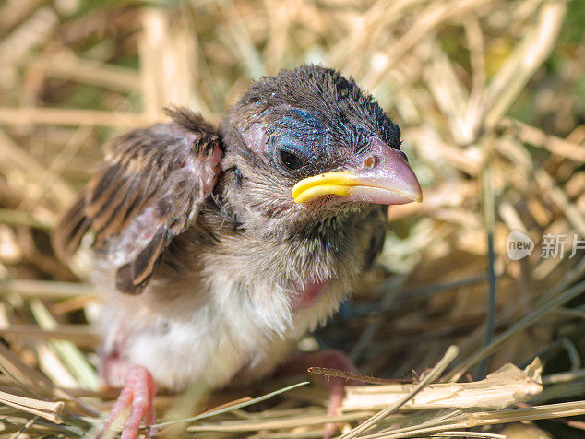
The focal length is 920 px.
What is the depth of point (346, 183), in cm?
11.8
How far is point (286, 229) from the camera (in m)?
0.12
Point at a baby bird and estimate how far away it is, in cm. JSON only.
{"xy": [233, 231], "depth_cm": 12.8}
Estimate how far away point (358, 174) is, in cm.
11.7
